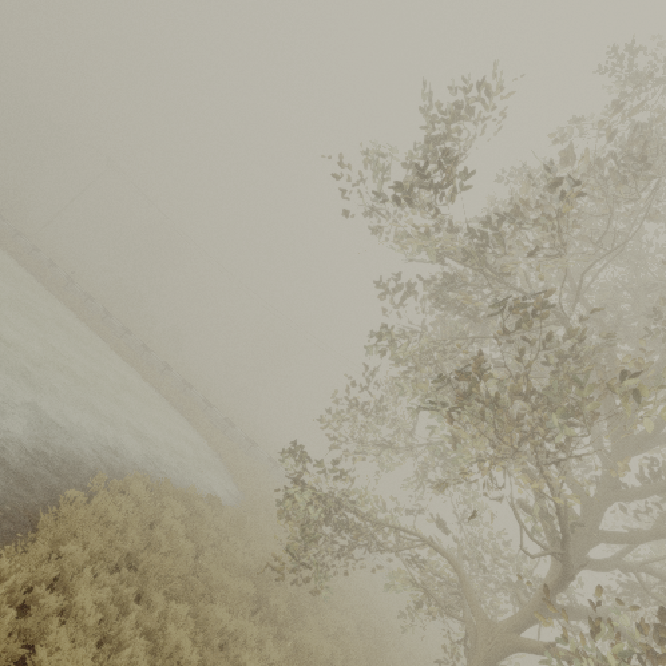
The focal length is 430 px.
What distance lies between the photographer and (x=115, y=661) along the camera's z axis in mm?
4902

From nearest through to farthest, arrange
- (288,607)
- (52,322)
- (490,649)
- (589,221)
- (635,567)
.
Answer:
(490,649) < (635,567) < (288,607) < (589,221) < (52,322)

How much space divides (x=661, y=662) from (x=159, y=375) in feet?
92.5

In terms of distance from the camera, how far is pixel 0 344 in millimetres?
12801

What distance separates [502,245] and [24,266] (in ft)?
99.6

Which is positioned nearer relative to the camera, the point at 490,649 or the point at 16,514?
the point at 16,514

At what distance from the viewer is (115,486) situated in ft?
30.7

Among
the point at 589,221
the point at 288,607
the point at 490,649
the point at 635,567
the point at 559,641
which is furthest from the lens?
the point at 589,221

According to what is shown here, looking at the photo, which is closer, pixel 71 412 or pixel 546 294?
pixel 546 294

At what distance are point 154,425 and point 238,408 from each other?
34638mm

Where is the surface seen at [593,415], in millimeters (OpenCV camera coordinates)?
(3273, 1069, 5582)

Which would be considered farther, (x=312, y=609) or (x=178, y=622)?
(x=312, y=609)

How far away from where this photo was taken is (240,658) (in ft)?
21.4

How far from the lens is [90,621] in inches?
193

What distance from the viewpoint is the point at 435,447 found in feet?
25.4

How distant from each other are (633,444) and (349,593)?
1172 cm

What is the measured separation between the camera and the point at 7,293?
19504 mm
